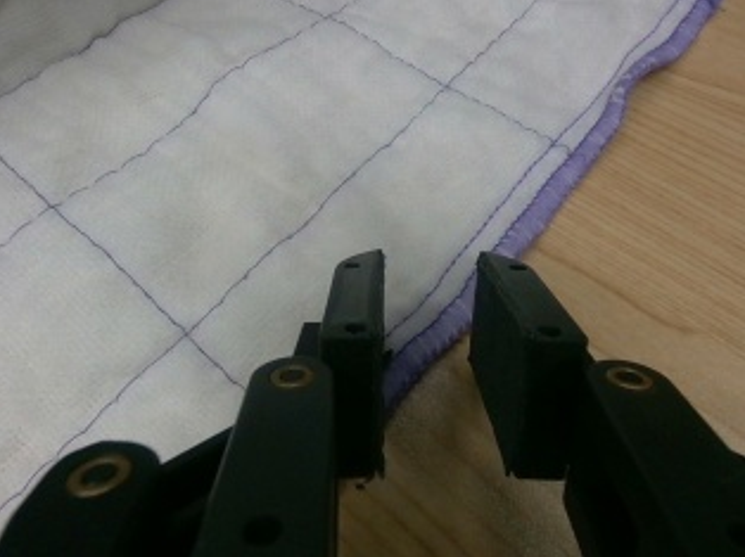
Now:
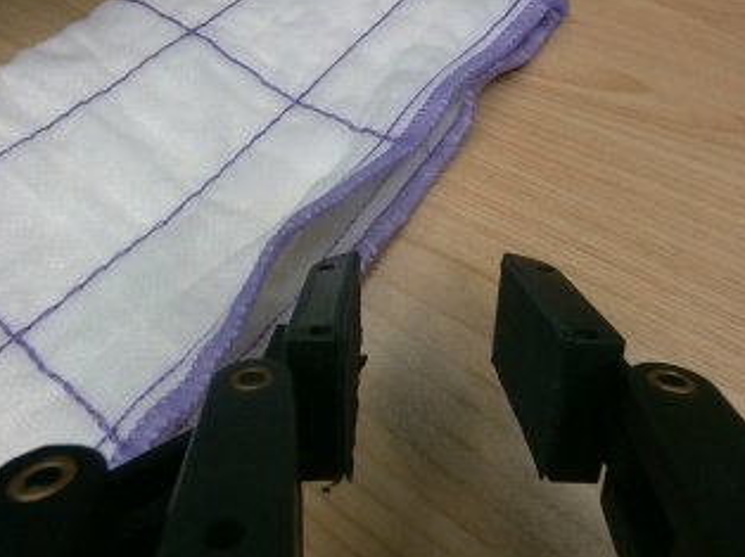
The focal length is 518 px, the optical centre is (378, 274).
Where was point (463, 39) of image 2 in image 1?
[608, 27]
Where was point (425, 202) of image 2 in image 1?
[564, 210]
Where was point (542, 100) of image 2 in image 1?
[691, 106]
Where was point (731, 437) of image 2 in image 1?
on the gripper
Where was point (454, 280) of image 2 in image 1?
[597, 304]
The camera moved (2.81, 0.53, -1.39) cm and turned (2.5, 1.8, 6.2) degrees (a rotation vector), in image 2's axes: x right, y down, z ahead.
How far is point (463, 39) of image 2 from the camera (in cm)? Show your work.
In image 1: (608, 27)
Lens distortion: small
Corrected for the turn = (608, 27) rotated by (-2.5, -1.8, -6.2) degrees = (559, 35)
Parallax in x = 559 - 463 = 96 px
Pixels from centre = 559 - 378 = 181 px
Depth = (focal length * move right - pixels from centre * move ahead) / parallax = (518 * 2.81 - 181 * (-1.39)) / 96 = (1455.58 - (-251.59)) / 96 = 1707.17 / 96 = 17.8 cm
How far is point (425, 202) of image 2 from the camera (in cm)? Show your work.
In image 1: (564, 210)
Lens distortion: small
Corrected for the turn = (564, 210) rotated by (-2.5, -1.8, -6.2) degrees = (538, 215)
Parallax in x = 538 - 425 = 113 px
Pixels from centre = 538 - 378 = 160 px
Depth = (focal length * move right - pixels from centre * move ahead) / parallax = (518 * 2.81 - 160 * (-1.39)) / 113 = (1455.58 - (-222.4)) / 113 = 1677.98 / 113 = 14.8 cm
